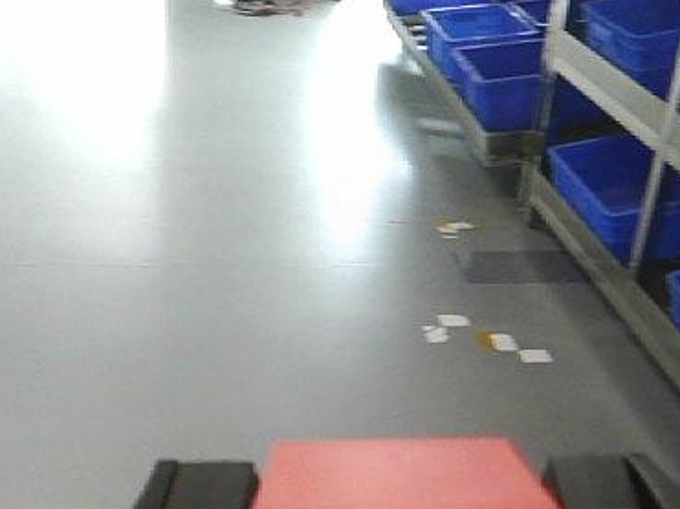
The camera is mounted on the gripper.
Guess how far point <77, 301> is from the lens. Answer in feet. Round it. 7 feet.
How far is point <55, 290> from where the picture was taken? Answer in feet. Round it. 7 feet.
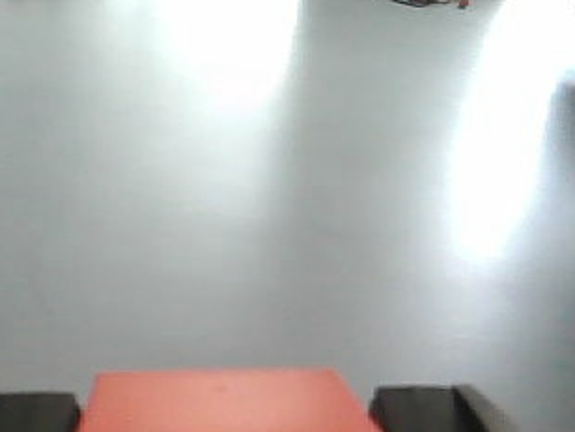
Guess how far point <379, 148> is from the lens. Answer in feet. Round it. 9 feet.
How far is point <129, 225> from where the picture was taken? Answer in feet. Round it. 7 feet.
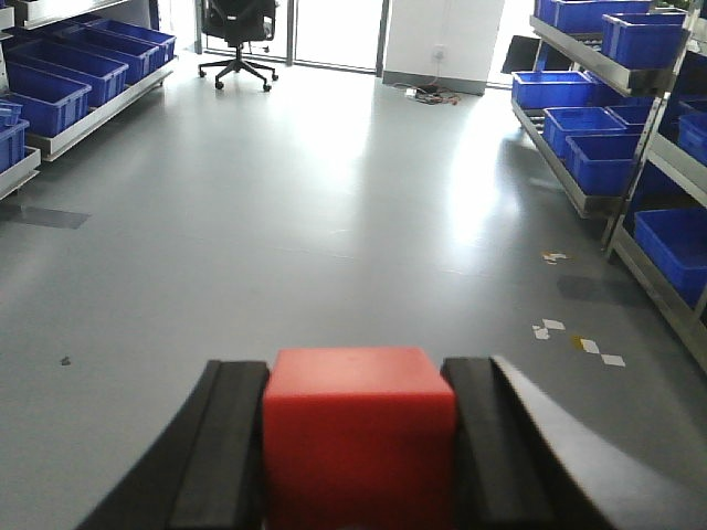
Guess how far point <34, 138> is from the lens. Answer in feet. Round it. 7 feet.
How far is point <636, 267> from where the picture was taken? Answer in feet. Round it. 7 feet.
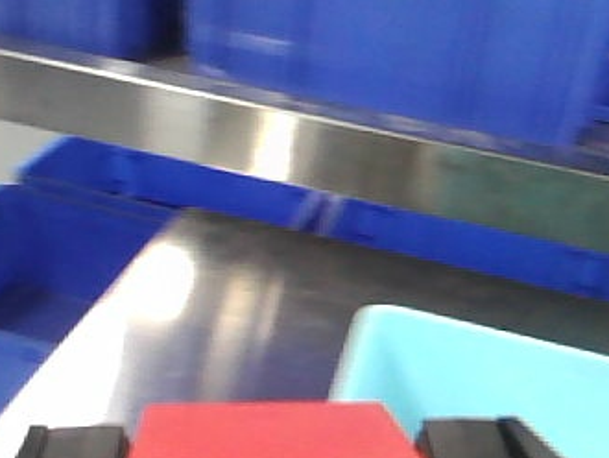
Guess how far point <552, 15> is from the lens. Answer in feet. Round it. 2 feet.
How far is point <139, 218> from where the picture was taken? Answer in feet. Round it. 4 feet.
